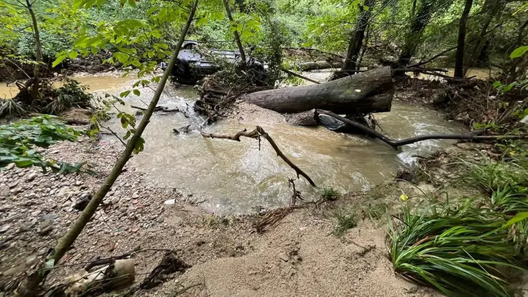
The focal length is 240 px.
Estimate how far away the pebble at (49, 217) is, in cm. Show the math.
Edge pixels: (41, 217), (58, 216)
Physical size ≈ 18.4 cm
Apparent size = sqrt((58 - 41)^2 + (217 - 216)^2) = 17 px
Depth = focal length * physical size / apparent size = 240 * 18.4 / 17 = 259.8 cm
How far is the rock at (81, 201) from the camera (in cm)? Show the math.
Edge pixels: (89, 193), (77, 210)
Physical size ≈ 24.0 cm
Apparent size = sqrt((89 - 77)^2 + (210 - 193)^2) = 21 px
Depth = focal length * physical size / apparent size = 240 * 24.0 / 21 = 274.3 cm
